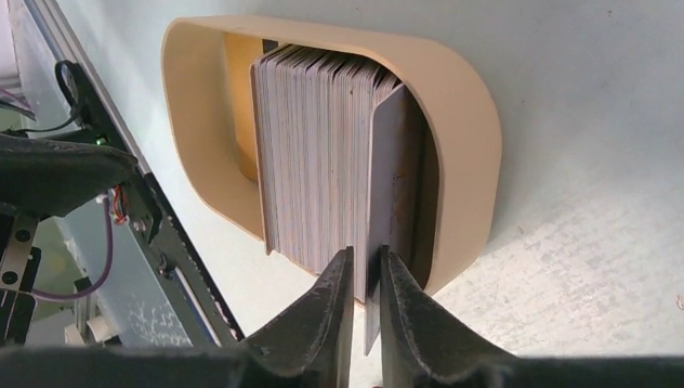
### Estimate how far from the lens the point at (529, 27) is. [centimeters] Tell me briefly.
Along the camera's viewing axis, the point at (529, 27) is 14.7 centimeters out.

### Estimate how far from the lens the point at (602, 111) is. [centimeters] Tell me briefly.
Along the camera's viewing axis, the point at (602, 111) is 13.8 centimeters out.

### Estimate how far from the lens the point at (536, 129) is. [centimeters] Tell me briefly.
Along the camera's viewing axis, the point at (536, 129) is 15.5 centimeters out.

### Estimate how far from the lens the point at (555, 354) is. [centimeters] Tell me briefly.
Along the camera's viewing axis, the point at (555, 354) is 18.2 centimeters out.

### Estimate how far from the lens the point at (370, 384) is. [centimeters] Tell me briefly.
Along the camera's viewing axis, the point at (370, 384) is 28.3 centimeters out.

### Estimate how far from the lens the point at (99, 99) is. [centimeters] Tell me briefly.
Along the camera's viewing axis, the point at (99, 99) is 49.3 centimeters out.

